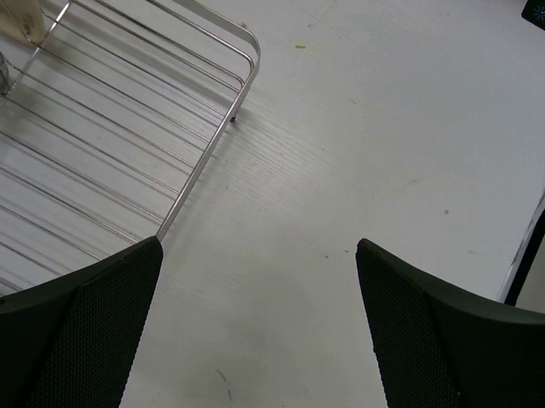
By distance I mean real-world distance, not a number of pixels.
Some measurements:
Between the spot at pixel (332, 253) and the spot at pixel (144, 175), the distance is 21.5cm.
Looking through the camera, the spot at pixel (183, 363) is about 33.7cm away.
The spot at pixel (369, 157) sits 36.6cm from the camera.
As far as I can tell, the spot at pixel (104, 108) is 35.0cm from the camera.
